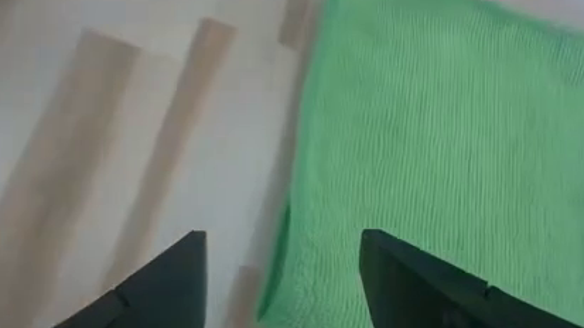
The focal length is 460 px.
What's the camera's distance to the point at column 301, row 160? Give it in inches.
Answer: 7.5 in.
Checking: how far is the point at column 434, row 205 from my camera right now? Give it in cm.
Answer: 20.2 cm.
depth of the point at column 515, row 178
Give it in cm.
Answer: 22.1 cm.
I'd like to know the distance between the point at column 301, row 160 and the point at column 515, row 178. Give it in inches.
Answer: 4.0 in.
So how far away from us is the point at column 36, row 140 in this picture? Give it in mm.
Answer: 162 mm.
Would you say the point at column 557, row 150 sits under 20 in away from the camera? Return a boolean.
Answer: True
